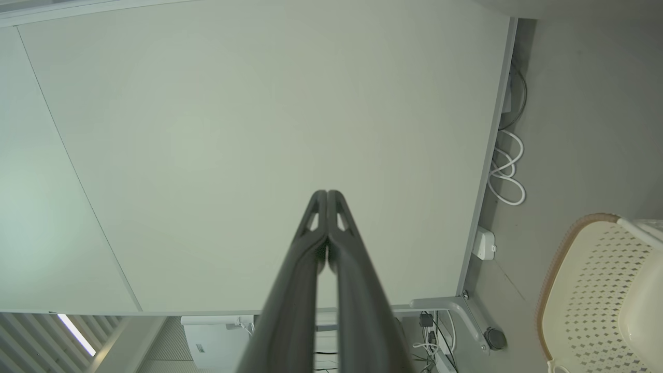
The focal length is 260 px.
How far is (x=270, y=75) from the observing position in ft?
1.922

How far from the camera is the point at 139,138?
638 mm

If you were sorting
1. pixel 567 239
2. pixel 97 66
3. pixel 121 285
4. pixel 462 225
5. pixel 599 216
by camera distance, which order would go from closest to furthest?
pixel 599 216, pixel 567 239, pixel 97 66, pixel 462 225, pixel 121 285

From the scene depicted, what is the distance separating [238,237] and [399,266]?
1.716 ft

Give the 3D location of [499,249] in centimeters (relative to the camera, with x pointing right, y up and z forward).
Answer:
(52.3, -20.1, 76.5)

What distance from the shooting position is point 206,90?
23.49 inches

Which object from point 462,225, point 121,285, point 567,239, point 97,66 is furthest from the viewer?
point 121,285

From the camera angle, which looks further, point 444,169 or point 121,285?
point 121,285

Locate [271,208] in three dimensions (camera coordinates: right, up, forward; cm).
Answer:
(-16.7, -7.0, 73.5)

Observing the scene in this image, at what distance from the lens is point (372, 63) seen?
579mm

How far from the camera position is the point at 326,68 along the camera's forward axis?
1.909 feet

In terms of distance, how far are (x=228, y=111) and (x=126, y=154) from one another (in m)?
0.306

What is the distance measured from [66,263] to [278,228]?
753 millimetres

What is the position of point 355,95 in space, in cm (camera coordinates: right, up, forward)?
(6.3, 21.3, 60.7)

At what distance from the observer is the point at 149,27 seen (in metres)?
0.538

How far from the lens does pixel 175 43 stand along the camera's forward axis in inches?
21.77

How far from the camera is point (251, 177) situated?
2.271ft

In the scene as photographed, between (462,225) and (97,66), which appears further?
(462,225)

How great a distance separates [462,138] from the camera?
2.153 feet

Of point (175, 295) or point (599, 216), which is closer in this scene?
point (599, 216)

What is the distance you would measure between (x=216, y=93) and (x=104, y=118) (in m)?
0.297

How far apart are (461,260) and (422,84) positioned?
0.582m

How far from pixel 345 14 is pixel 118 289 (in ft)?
3.674
